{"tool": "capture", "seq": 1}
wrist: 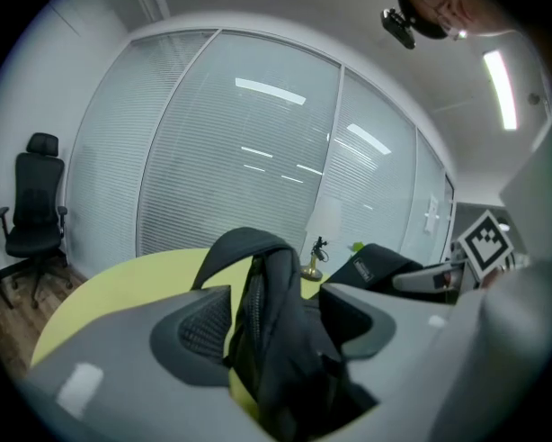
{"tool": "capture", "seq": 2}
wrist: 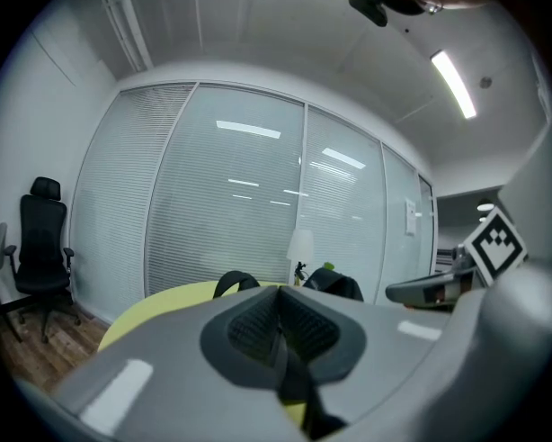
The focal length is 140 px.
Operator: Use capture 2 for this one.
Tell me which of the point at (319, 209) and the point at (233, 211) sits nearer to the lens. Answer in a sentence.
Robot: Of the point at (319, 209) and the point at (233, 211), the camera is closer to the point at (233, 211).
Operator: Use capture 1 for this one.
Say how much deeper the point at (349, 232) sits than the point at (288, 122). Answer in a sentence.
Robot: Seen from the camera, the point at (349, 232) lies further off than the point at (288, 122) by about 7.5 inches.
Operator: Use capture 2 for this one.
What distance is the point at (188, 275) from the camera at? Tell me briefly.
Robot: The point at (188, 275) is at a depth of 31.0 inches.
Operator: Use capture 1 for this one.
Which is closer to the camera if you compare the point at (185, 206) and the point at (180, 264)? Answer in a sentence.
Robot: Comparing the point at (185, 206) with the point at (180, 264), the nearer to the camera is the point at (180, 264).
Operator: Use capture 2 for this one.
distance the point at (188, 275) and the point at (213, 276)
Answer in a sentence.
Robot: Measured point to point, the point at (188, 275) and the point at (213, 276) are 6.9 inches apart.
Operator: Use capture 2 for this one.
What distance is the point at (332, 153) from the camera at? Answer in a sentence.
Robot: Seen from the camera, the point at (332, 153) lies at a depth of 45.1 inches.
